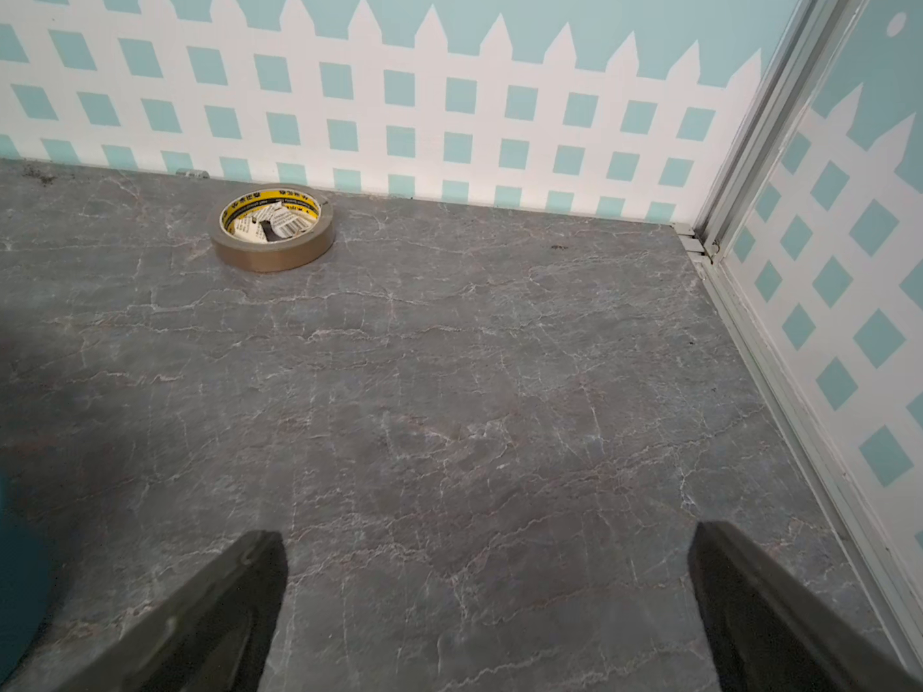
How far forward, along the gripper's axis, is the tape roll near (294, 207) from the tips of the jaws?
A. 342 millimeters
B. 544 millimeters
A.
